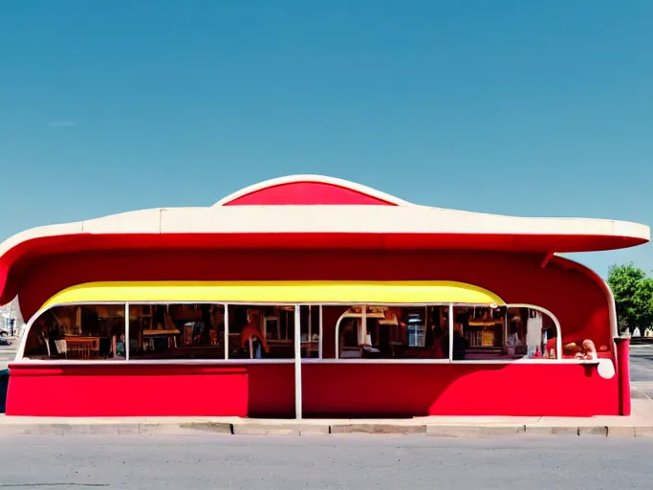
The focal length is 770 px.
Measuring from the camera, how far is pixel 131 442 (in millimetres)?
11912

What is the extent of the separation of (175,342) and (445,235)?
18.4 feet

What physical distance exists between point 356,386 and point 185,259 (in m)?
4.04

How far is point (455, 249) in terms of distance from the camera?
1450 cm

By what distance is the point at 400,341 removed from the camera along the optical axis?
15.0 meters

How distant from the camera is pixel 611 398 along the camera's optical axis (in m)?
14.1

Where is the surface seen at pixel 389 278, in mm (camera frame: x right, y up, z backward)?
(1201, -628, -14578)

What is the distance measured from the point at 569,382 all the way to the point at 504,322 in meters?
1.69

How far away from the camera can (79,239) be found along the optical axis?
13969 millimetres

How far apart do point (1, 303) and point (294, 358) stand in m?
5.74

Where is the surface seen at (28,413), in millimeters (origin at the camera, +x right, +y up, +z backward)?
(-5460, -3089, -14069)

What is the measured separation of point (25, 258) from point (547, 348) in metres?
10.1

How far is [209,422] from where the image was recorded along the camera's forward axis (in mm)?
13045

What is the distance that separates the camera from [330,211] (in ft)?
44.6

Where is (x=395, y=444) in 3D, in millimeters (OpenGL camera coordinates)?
(1050, -3042, -11688)

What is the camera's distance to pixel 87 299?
550 inches

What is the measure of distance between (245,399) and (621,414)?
6941mm

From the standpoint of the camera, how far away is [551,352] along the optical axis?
14557 millimetres
